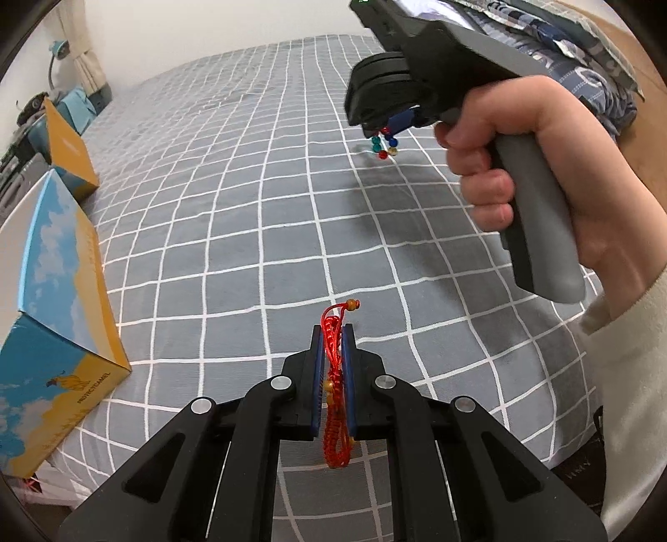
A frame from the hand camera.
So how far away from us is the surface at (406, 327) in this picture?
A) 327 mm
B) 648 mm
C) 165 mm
C
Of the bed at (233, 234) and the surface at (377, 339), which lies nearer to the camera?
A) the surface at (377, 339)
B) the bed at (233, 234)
A
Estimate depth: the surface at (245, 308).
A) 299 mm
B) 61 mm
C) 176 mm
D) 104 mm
C
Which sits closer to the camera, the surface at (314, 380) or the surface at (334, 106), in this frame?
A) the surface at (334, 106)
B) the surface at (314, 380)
B
